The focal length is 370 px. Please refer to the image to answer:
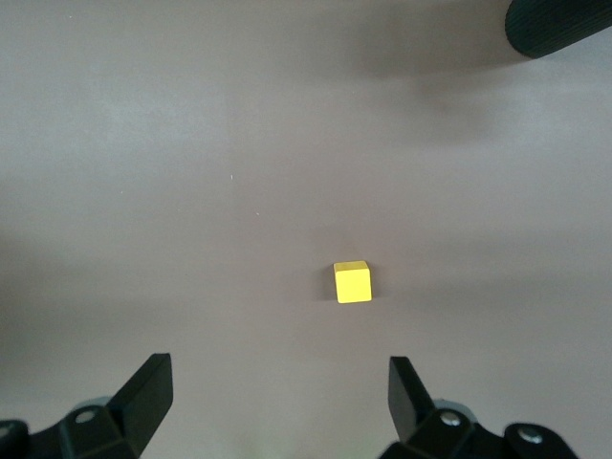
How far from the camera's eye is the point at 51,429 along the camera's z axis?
4.13 inches

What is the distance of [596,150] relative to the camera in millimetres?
546

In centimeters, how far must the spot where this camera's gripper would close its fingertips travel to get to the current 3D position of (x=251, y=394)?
52.3

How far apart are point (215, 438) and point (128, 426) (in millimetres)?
623

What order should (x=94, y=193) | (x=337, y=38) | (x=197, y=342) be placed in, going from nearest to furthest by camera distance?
1. (x=337, y=38)
2. (x=94, y=193)
3. (x=197, y=342)

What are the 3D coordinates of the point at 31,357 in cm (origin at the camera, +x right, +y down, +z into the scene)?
(-47.4, 21.6, 62.6)

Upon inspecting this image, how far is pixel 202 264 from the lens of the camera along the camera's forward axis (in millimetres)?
591

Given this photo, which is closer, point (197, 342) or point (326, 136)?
point (326, 136)

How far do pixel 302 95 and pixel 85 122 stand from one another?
1.086 feet

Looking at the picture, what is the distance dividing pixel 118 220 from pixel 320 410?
461mm

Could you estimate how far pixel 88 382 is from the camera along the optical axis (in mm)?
633

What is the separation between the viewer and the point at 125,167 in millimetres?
566

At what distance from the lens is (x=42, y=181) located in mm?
572

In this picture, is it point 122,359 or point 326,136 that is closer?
point 326,136

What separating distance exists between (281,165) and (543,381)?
560 millimetres

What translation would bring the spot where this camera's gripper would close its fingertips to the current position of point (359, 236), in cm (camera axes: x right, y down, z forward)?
(9.0, -5.1, 41.3)

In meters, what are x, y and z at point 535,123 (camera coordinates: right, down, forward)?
(0.334, -0.158, 0.541)

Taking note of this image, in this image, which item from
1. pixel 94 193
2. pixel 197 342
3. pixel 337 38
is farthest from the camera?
pixel 197 342

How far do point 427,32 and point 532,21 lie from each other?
130mm

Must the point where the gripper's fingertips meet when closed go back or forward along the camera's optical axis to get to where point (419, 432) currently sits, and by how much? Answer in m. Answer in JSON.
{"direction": "back", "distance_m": 0.063}

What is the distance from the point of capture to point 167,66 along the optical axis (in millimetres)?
538

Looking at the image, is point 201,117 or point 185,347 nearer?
point 201,117

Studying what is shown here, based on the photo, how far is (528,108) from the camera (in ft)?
1.763

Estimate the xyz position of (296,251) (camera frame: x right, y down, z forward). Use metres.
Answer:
(-0.018, 0.031, 0.583)

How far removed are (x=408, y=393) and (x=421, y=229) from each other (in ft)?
1.572

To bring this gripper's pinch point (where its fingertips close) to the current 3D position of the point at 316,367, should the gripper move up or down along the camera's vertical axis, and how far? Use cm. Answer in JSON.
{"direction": "down", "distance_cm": 16.9}

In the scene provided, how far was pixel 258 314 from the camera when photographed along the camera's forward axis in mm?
604
